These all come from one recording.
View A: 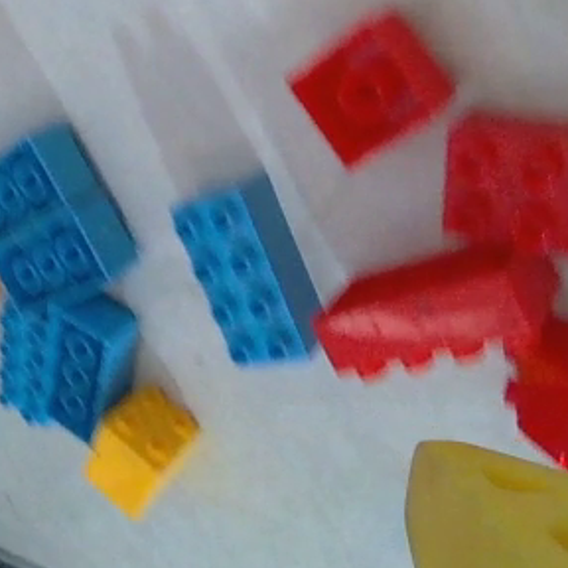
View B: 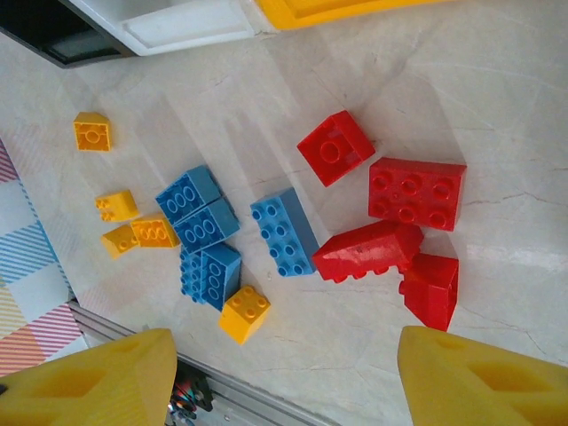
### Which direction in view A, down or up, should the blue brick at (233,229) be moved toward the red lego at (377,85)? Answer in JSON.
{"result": "up"}

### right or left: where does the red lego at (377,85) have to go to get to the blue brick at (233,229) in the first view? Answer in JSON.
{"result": "left"}

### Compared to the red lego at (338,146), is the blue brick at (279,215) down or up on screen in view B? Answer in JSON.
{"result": "down"}

